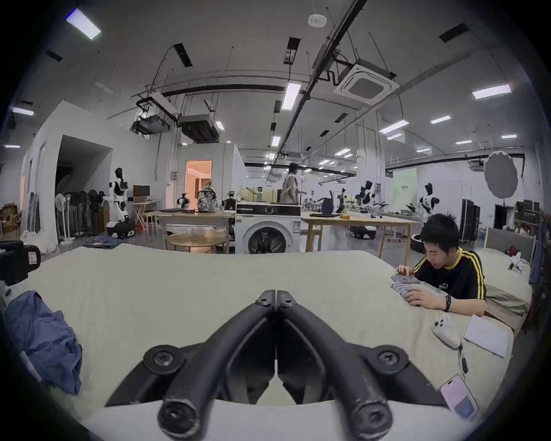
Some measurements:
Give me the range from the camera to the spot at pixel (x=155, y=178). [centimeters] 493.0 cm, roughly.
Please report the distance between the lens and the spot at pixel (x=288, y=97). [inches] Around 129.0 in.
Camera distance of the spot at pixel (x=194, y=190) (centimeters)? 643.9 cm, roughly.
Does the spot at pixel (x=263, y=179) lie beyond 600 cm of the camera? yep
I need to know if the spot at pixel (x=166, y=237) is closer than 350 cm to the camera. yep
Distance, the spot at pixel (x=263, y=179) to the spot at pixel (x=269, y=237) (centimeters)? Around 743.0 cm, point to point.
